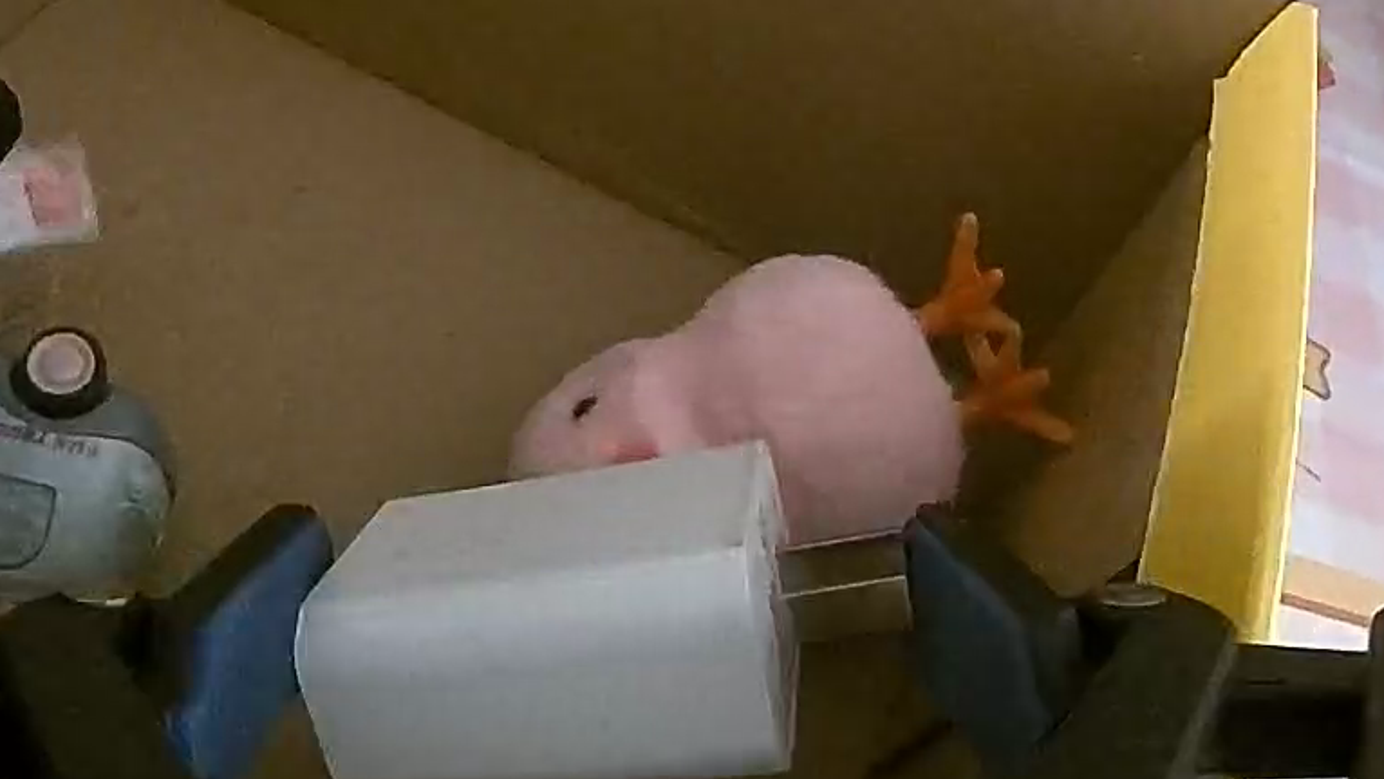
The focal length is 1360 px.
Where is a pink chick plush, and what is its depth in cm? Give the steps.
Location: (801, 353)
Endpoints: (608, 350), (961, 435)
Apparent size = sqrt((961 - 608)^2 + (435 - 350)^2) = 363 px
True size ≈ 5.6 cm
Depth = focal length * true size / apparent size = 1360 * 5.6 / 363 = 21.0 cm
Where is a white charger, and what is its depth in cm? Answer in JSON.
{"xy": [580, 631], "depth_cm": 11.6}
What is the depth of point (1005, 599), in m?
0.105
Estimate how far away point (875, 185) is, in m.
0.249
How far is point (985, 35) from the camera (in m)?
0.222
